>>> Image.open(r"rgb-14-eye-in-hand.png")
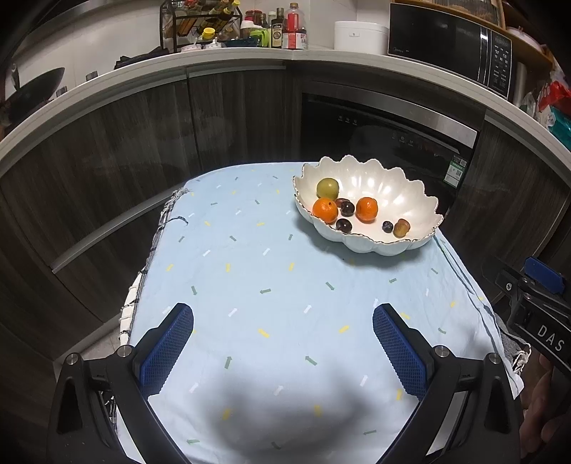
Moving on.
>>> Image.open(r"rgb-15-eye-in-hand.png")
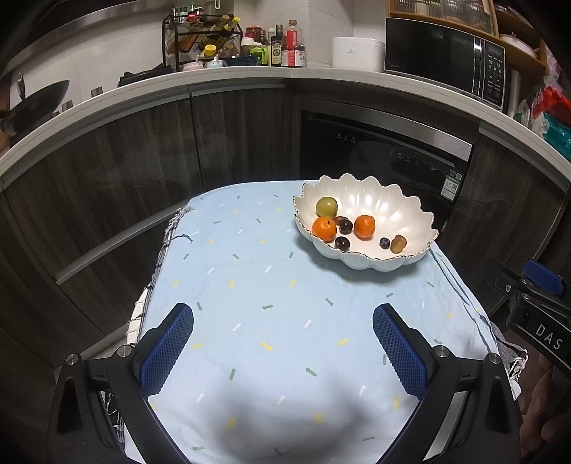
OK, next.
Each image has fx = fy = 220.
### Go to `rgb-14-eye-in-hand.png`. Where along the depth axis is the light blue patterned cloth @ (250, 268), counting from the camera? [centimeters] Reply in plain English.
The depth is 32.5cm.

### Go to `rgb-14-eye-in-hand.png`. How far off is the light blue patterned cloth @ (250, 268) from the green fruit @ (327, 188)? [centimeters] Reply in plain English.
approx 21.6cm

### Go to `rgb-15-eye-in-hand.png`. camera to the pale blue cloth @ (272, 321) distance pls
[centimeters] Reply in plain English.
The depth is 29.0cm.

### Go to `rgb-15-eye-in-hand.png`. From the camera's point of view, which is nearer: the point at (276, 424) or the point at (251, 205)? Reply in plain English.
Should be the point at (276, 424).

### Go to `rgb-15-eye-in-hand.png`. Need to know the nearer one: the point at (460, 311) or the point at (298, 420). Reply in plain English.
Going with the point at (298, 420).

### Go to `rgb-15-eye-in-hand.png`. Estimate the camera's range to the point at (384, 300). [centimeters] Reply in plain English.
That's 30.7cm.

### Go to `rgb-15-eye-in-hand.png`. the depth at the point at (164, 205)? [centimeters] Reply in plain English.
58.9cm, roughly.

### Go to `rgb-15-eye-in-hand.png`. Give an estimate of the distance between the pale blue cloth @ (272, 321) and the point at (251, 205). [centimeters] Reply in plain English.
That's roughly 30.9cm.

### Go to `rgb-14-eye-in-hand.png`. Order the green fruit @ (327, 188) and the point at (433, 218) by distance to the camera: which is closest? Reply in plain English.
The point at (433, 218).

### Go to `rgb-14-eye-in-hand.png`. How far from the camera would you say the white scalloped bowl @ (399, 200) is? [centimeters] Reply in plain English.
Maybe 42.0cm.

